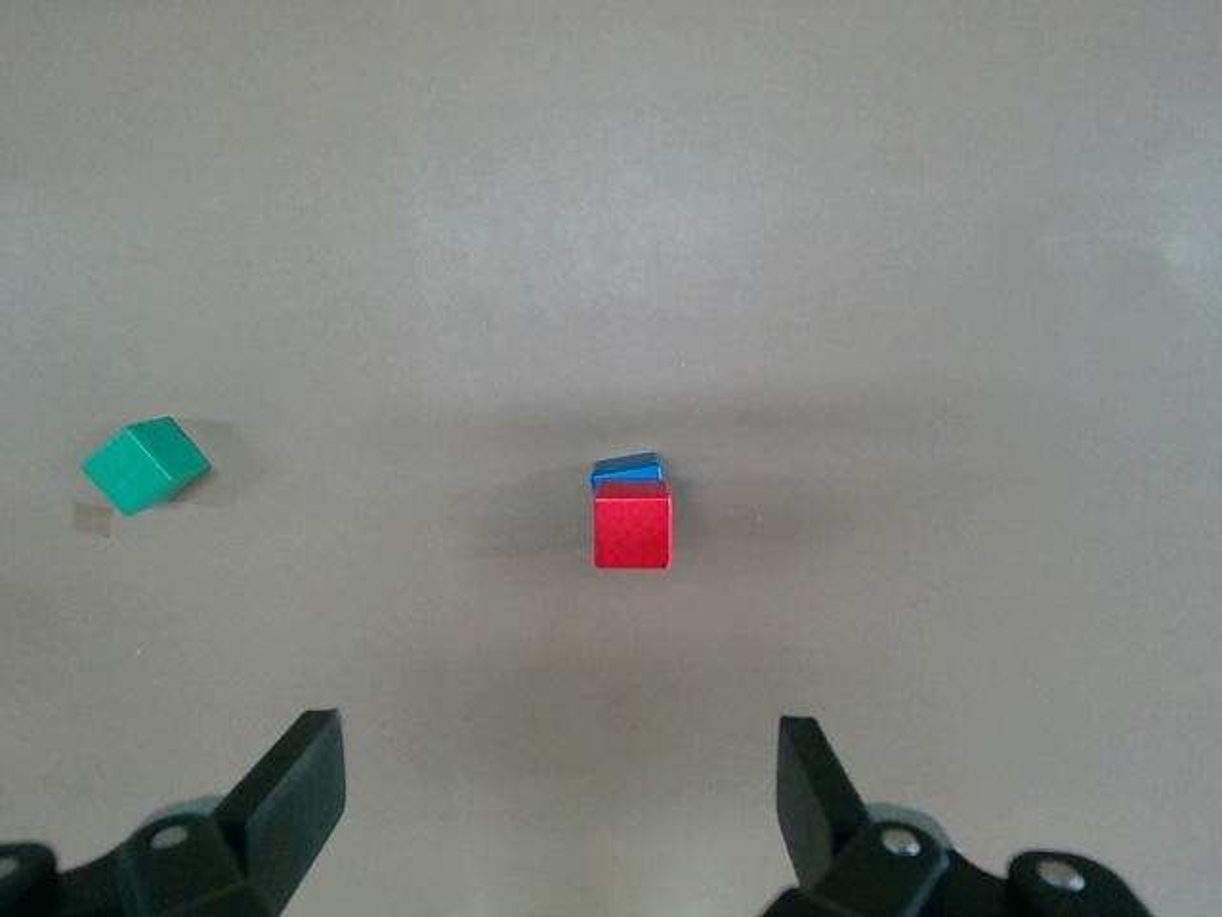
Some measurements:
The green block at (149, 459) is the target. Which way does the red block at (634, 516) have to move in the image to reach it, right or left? Left
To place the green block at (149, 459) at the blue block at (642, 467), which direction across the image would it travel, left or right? Right
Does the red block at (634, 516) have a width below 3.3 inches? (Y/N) Y
